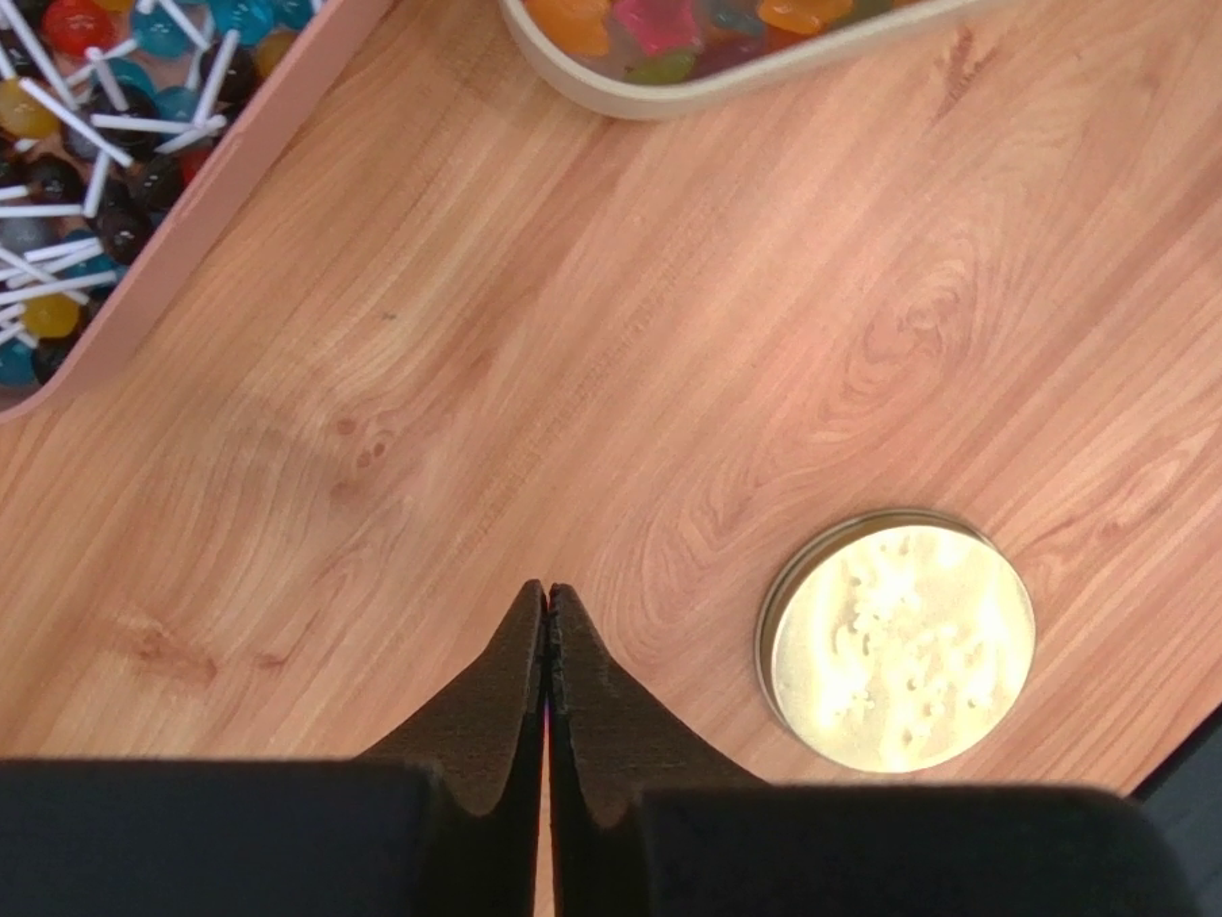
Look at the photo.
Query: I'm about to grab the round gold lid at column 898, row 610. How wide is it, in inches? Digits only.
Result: 3.2
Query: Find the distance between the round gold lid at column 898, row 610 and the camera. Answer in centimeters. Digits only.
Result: 26.3
